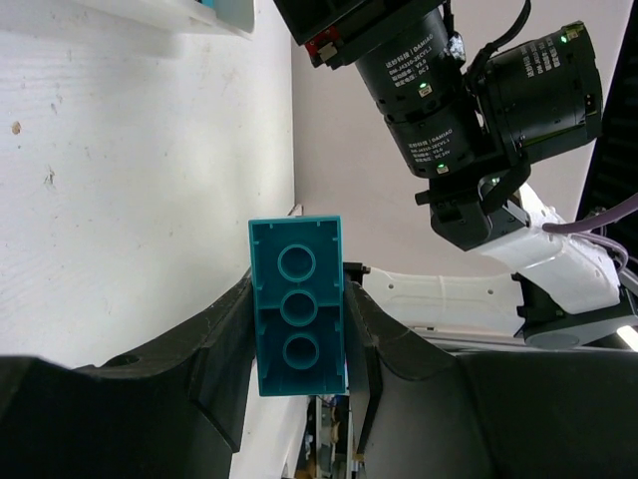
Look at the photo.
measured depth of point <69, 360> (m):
0.208
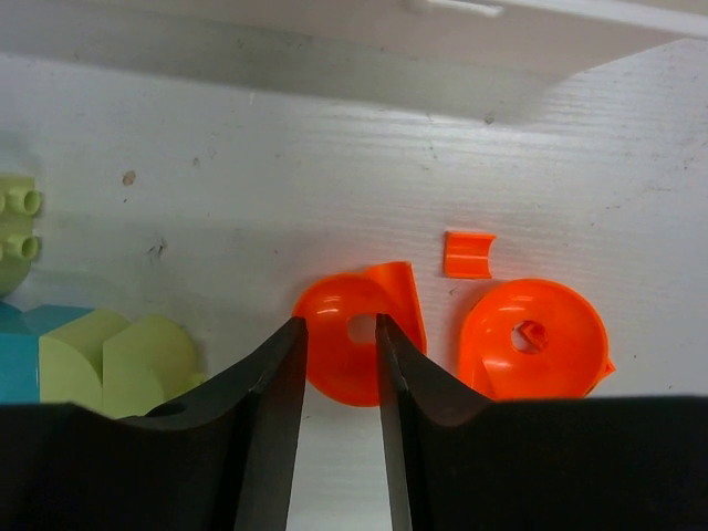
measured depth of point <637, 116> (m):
0.157
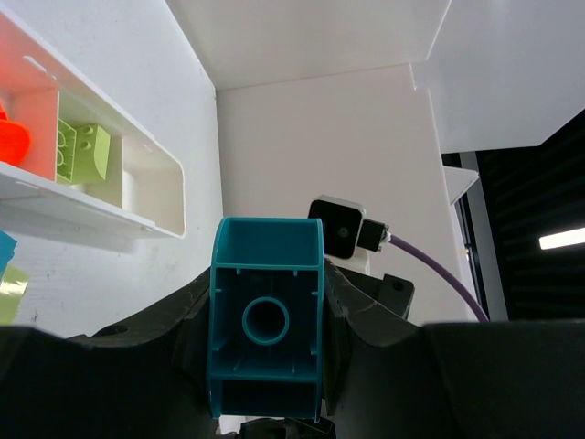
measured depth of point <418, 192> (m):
0.858
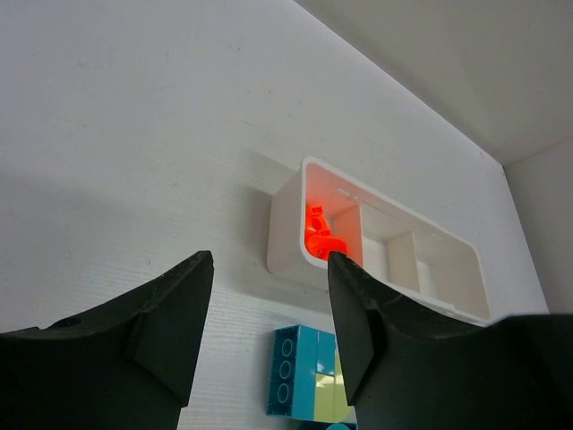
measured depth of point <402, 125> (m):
0.574
